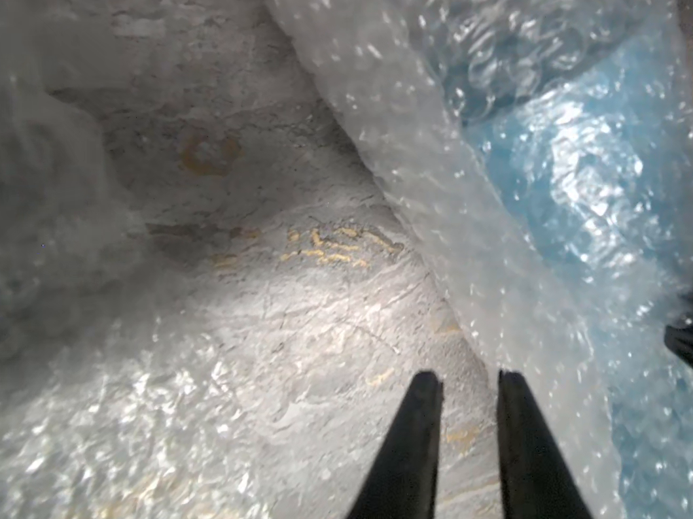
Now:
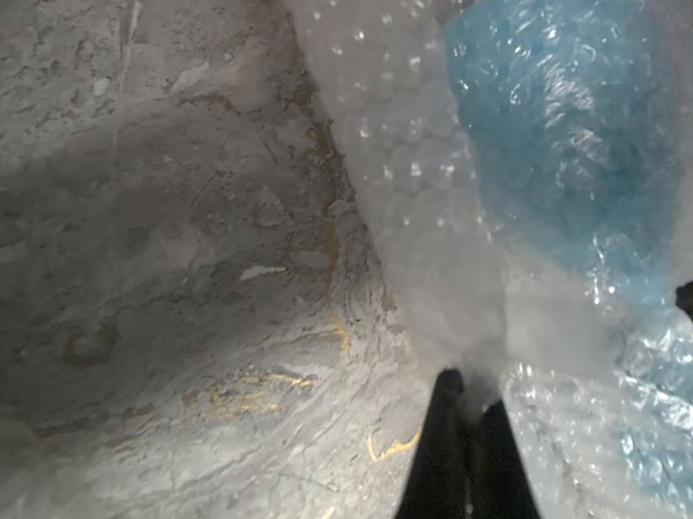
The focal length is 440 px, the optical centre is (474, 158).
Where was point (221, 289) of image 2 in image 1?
[340, 137]
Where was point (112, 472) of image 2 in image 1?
[212, 287]
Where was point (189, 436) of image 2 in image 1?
[286, 271]
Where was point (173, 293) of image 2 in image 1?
[297, 125]
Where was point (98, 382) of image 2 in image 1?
[213, 193]
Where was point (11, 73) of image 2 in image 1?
out of view
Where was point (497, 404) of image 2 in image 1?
on the gripper
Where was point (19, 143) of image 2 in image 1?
out of view
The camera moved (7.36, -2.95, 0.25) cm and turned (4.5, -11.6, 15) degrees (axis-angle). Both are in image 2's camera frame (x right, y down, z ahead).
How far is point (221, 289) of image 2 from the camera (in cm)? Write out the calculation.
Match in image 1: (340, 137)
Lens distortion: small, but non-square pixels can throw off triangulation
Estimated depth ≈ 15.1 cm
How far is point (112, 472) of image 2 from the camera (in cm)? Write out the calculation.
Match in image 1: (212, 287)
Lens distortion: small, but non-square pixels can throw off triangulation
Estimated depth ≈ 13.4 cm
